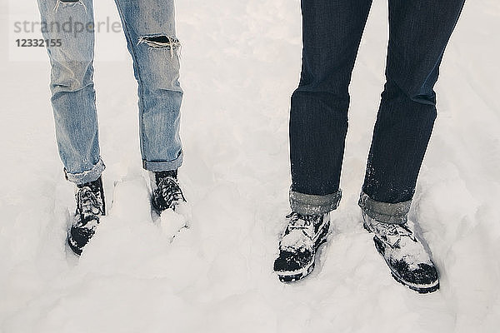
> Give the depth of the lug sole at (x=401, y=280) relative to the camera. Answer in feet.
Approx. 7.3 ft.
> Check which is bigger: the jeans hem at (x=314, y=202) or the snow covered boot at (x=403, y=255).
The snow covered boot.
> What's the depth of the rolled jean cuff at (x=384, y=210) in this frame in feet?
Approx. 7.5 ft.
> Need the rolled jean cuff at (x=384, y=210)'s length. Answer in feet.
Approx. 0.5 ft.
